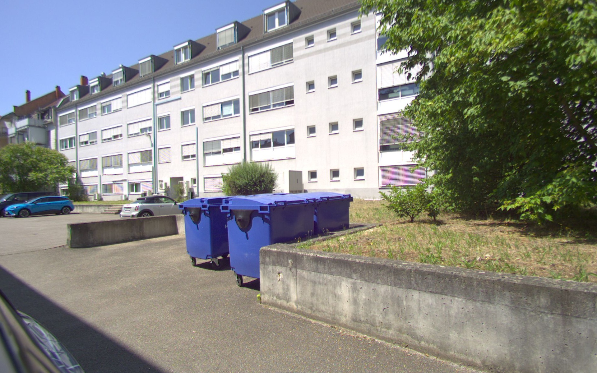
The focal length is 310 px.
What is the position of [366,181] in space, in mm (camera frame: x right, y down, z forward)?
(4569, -223, 19483)

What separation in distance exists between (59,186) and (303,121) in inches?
1494

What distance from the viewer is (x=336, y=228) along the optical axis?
218 inches

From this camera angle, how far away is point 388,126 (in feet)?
61.5

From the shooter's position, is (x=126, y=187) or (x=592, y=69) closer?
(x=592, y=69)

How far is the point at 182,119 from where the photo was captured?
28824mm

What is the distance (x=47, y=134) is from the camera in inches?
1691

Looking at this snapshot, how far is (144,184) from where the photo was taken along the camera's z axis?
31.8 metres

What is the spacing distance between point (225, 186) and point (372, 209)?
15051 mm

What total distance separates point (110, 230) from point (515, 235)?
31.5 feet

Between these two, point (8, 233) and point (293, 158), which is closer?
point (8, 233)

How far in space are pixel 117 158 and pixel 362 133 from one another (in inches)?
1107

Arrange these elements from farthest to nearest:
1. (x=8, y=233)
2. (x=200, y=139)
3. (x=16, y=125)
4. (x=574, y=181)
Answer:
(x=16, y=125) > (x=200, y=139) > (x=8, y=233) > (x=574, y=181)

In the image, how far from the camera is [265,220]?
4.18 meters

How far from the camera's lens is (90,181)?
3730 centimetres

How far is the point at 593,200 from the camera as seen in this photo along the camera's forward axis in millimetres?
3707

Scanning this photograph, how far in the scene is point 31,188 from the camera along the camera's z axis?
3488 cm

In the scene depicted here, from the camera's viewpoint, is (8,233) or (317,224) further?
(8,233)

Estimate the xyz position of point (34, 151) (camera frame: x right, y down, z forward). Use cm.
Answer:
(-2964, -376, 3547)

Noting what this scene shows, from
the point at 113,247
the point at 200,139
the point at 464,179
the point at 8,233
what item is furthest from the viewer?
the point at 200,139

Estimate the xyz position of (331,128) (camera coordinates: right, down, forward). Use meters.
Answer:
(2.57, -3.77, 21.01)

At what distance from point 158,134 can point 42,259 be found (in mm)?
25474

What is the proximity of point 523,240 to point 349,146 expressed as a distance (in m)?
16.7
